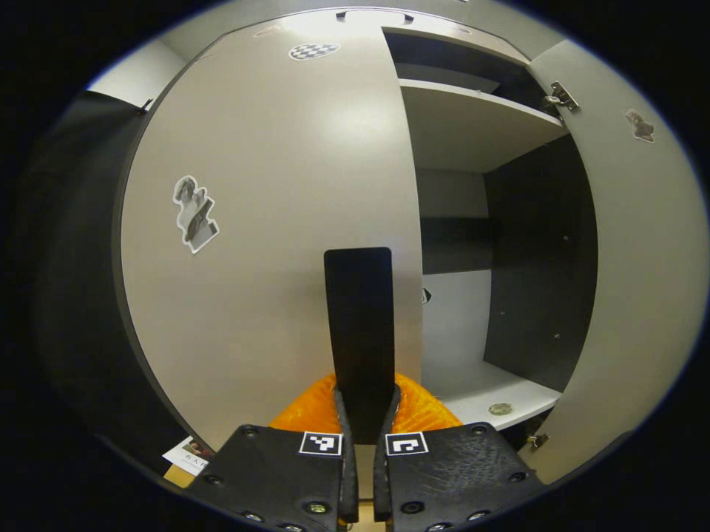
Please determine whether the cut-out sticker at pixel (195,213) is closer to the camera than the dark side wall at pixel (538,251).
yes

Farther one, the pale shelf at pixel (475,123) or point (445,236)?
point (445,236)

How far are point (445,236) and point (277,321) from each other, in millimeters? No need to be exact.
approximately 378 millimeters

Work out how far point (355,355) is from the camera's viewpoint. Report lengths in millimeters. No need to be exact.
approximately 110 millimeters

